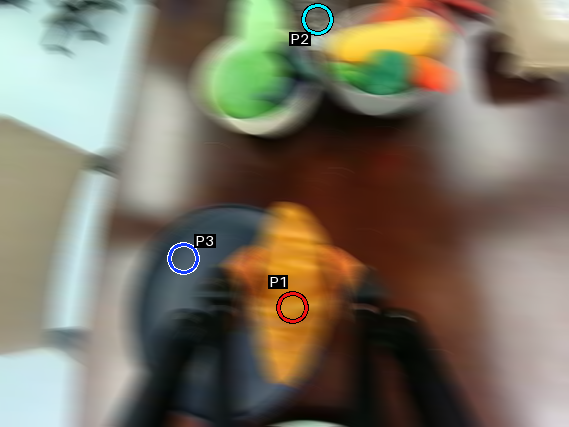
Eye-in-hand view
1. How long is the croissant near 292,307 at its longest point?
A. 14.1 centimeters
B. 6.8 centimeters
A. 14.1 centimeters
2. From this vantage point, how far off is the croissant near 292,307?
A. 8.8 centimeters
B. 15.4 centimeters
B. 15.4 centimeters
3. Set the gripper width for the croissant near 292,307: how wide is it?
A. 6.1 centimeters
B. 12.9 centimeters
A. 6.1 centimeters
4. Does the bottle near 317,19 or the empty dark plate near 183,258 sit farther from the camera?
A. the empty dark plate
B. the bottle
B. the bottle
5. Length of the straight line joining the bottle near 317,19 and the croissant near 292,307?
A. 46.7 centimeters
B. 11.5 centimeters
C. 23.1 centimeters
A. 46.7 centimeters
